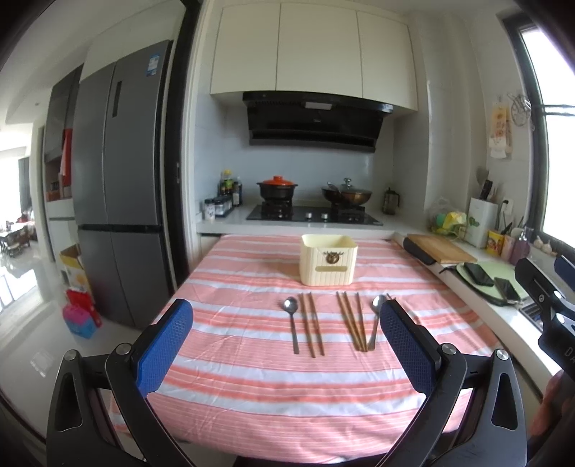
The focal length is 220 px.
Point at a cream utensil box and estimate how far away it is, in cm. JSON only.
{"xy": [326, 257], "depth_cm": 62.7}
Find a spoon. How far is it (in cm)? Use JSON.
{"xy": [290, 304], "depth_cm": 56.3}
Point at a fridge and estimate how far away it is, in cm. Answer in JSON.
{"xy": [116, 195], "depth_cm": 97.5}
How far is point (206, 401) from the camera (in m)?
0.270
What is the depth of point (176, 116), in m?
0.839
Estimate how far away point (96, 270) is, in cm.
113.6
